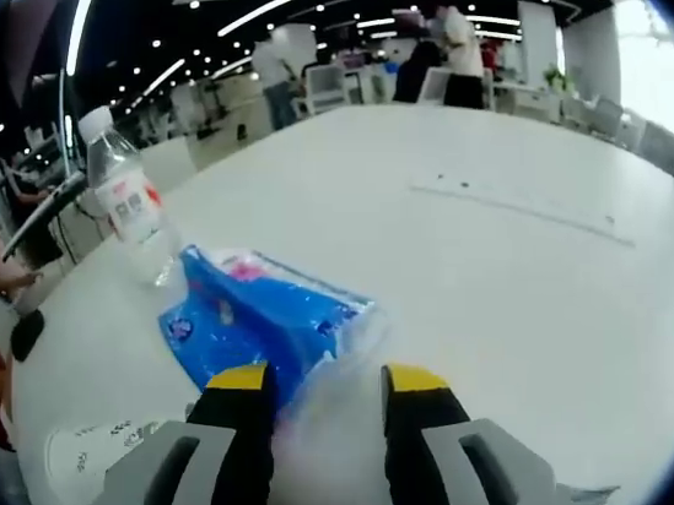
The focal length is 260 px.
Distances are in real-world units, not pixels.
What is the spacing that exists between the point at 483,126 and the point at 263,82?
334.0 cm

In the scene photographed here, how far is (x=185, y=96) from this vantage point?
11.531 ft

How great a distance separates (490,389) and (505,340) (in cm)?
3.2

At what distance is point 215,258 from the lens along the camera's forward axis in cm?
22.5

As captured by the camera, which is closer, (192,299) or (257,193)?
(192,299)

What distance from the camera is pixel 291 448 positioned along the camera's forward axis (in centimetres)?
9.7

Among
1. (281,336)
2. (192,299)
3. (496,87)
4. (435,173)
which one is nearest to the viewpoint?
(281,336)

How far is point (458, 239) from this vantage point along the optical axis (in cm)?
19.3

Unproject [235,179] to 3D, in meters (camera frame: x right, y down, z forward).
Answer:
(-0.168, -0.121, 0.395)

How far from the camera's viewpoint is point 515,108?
70.11 inches

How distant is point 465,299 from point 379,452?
0.10 m

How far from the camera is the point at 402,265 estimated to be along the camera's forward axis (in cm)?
18.3

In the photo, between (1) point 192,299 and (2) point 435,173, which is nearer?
(1) point 192,299

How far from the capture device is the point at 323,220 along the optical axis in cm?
24.7

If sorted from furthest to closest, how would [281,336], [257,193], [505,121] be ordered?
[505,121] → [257,193] → [281,336]

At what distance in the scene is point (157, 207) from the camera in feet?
0.62

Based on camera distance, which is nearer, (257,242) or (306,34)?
(257,242)

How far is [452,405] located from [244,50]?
5.50 metres

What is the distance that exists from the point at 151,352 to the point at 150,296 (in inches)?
2.88

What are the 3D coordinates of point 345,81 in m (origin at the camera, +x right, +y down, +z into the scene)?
(0.112, -1.849, 2.373)

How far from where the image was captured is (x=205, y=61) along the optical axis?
132.06 inches

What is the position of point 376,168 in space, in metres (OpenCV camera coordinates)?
(0.052, -0.110, 0.327)

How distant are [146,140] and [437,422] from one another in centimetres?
526.7
